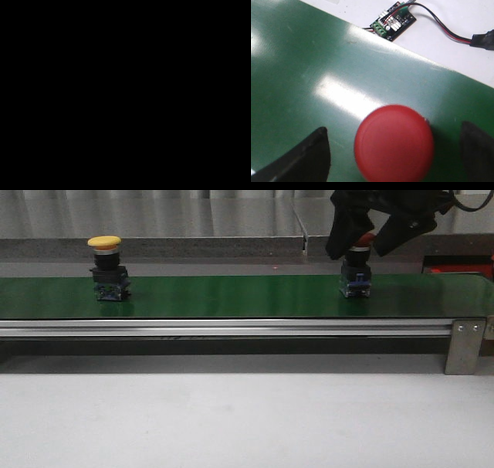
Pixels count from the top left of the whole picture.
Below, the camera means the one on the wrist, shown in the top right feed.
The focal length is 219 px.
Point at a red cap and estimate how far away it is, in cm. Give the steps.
Position in the image: (394, 147)
Endpoints: (354, 148), (433, 148)
Span in pixels = 433 - 354 = 79 px
True span ~ 3.9 cm
Distance = focal length * true span / span in pixels = 219 * 3.9 / 79 = 10.8 cm
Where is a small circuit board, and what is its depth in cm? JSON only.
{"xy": [393, 21], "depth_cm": 26.9}
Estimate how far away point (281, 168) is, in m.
0.076
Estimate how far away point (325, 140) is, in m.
0.106
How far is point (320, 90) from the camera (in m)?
0.192
